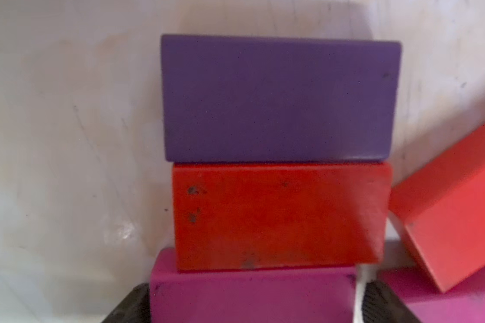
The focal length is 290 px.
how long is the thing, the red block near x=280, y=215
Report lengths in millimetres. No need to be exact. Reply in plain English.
It measures roughly 59 millimeters.
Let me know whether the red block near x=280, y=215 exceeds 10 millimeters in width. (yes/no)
yes
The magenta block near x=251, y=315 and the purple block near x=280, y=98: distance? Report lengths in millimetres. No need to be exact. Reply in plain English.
About 60 millimeters apart.
